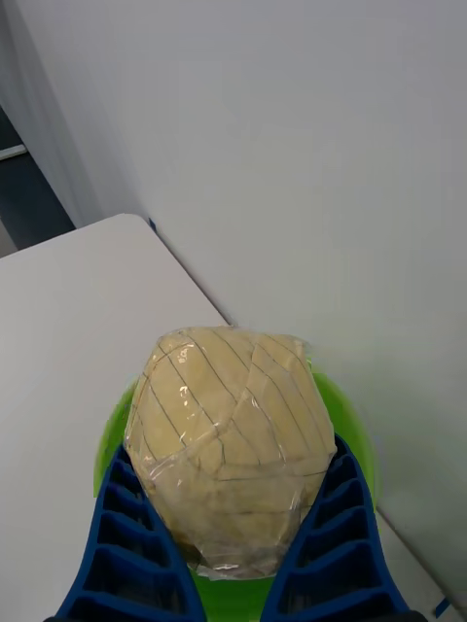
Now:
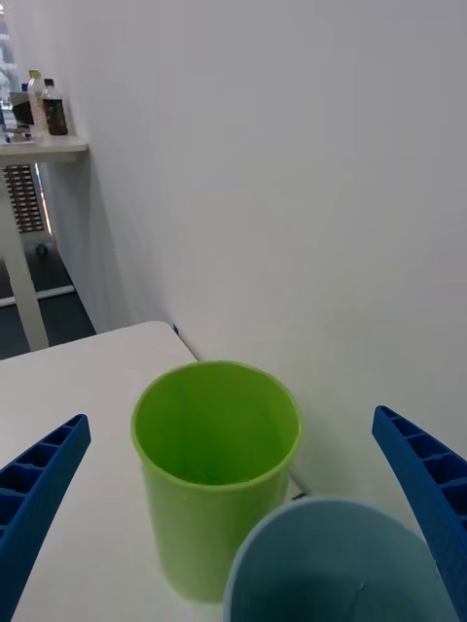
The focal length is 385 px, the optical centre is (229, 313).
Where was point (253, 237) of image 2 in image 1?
[272, 107]
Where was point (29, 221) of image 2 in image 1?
out of view
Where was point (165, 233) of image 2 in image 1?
[122, 85]
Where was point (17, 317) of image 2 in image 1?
out of view
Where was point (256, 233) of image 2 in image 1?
[278, 100]
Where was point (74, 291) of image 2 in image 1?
[26, 151]
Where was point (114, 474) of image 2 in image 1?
[93, 440]
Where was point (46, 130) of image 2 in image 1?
out of view
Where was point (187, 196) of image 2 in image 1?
[148, 19]
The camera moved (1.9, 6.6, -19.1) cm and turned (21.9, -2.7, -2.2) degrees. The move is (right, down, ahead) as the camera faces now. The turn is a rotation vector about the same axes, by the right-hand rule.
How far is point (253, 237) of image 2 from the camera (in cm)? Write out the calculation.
Same point in image 1: (272, 107)
Lens distortion: small
With the camera's turn undone = (272, 107) rotated by (-21.9, 2.7, 2.2) degrees = (289, 272)
Disparity in x = 289 - 253 = 36 px
Pixels from centre = 289 - 229 = 60 px
Depth = (focal length * move right - pixels from centre * move ahead) / disparity = (385 * 1.9 - 60 * (-19.1)) / 36 = (731.5 - (-1146)) / 36 = 1877.5 / 36 = 52.2 cm
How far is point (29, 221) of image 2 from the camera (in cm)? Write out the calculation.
Same point in image 1: out of view, so can't triangulate
Depth by eye ≈ 313.8 cm
